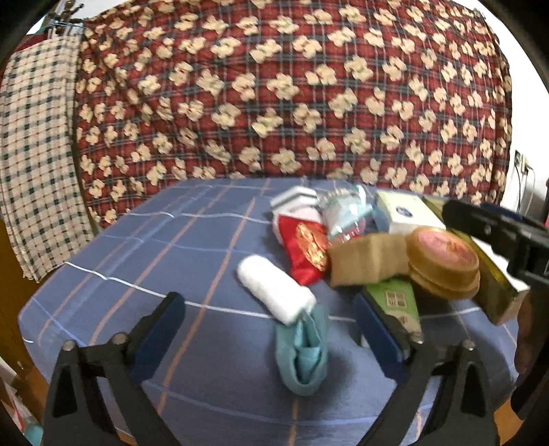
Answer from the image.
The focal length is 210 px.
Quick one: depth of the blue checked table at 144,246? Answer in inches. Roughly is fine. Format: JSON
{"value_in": 11}
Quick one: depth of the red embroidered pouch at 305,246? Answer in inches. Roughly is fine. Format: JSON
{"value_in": 8}
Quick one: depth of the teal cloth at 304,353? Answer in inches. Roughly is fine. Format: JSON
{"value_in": 4}
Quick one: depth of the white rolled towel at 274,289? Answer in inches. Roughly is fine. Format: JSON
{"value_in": 7}
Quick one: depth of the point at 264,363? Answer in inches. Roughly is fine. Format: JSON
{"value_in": 5}
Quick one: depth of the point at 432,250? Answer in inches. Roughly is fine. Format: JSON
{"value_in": 7}
